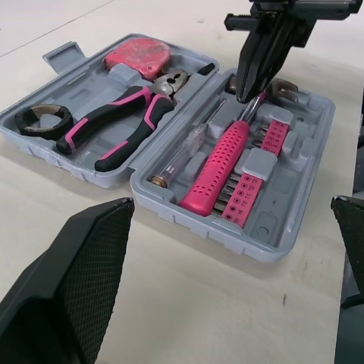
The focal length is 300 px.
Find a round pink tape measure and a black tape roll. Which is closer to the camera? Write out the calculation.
Round pink tape measure: pixel (136, 55), depth ≈ 31.8 cm
Black tape roll: pixel (41, 121), depth ≈ 24.7 cm
Compare the depths: 24.7 < 31.8
Closer to the camera: black tape roll
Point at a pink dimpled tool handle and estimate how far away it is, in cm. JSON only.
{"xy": [216, 167], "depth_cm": 22.7}
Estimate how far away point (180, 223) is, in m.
0.21
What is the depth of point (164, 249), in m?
0.20
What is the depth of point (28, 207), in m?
0.21
